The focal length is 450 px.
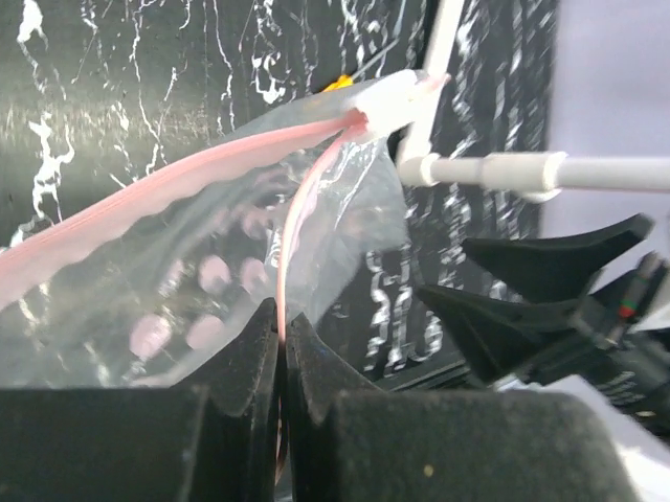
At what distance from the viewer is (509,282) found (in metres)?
0.36

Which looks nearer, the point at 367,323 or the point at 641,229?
the point at 641,229

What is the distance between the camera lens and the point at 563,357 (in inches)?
10.49

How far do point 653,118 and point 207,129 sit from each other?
2.165ft

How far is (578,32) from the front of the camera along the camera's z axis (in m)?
0.76

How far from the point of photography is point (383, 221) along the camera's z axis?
52.6 cm

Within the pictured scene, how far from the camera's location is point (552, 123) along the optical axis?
764 millimetres

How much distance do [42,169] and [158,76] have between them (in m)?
0.11

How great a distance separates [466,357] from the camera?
1.075 feet

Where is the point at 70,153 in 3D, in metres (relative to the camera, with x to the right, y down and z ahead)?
(-0.186, -0.069, 0.301)

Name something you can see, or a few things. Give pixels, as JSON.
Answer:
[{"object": "zip-top bag", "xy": [166, 303]}, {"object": "zipper", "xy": [114, 214]}]

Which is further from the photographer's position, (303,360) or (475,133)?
(475,133)

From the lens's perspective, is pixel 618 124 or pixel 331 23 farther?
pixel 618 124

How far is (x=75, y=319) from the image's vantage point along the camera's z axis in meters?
0.31

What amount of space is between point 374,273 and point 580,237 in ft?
0.79

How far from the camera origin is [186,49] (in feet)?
1.14

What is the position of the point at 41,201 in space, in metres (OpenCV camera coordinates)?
(-0.202, -0.034, 0.291)

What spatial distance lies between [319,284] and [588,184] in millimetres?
252
